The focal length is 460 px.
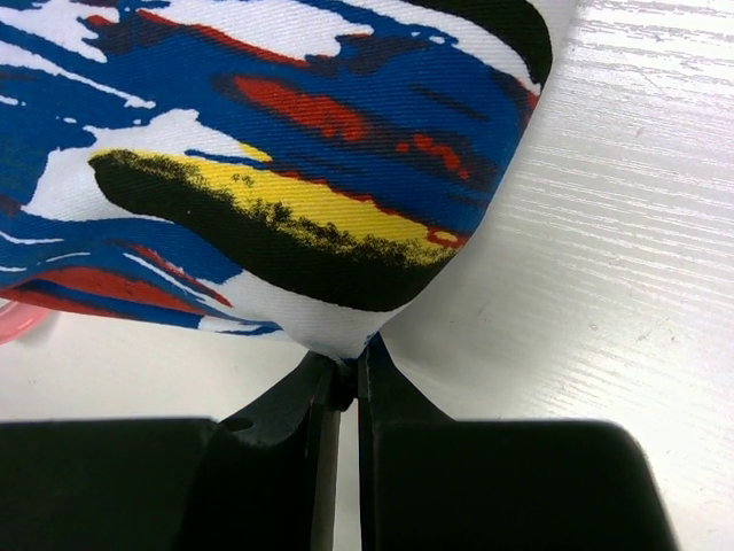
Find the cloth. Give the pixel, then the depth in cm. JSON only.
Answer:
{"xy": [265, 172], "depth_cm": 11.1}

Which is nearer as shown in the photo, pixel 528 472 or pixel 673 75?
pixel 528 472

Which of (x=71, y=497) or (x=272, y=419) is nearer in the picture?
(x=71, y=497)

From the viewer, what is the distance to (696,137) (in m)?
0.123

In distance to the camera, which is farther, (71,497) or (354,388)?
(354,388)

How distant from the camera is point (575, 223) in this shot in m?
0.139

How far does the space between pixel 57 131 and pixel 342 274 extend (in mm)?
97

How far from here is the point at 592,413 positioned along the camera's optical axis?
152 millimetres

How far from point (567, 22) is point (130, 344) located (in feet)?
0.715

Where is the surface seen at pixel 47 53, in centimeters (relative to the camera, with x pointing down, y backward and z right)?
(-6.5, -12.9, -9.2)

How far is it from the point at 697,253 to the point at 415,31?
0.334ft

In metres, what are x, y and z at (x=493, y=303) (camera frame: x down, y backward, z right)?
(0.008, -0.154, 0.042)

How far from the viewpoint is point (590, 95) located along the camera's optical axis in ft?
0.424

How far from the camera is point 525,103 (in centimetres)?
11.2

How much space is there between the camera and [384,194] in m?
0.108

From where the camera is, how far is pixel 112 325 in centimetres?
21.6

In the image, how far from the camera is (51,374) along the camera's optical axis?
0.241 meters

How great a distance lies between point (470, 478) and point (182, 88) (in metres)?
0.122
